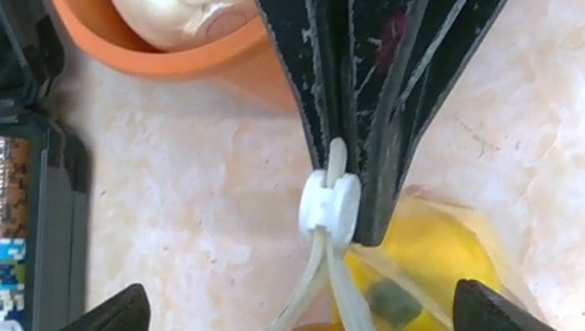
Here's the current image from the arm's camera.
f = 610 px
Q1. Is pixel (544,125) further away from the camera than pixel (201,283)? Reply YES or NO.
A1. NO.

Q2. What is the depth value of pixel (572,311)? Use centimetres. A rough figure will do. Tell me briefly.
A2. The z-distance from the camera to pixel (572,311) is 33 cm.

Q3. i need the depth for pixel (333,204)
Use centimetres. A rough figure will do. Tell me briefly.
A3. The z-distance from the camera to pixel (333,204) is 12 cm.

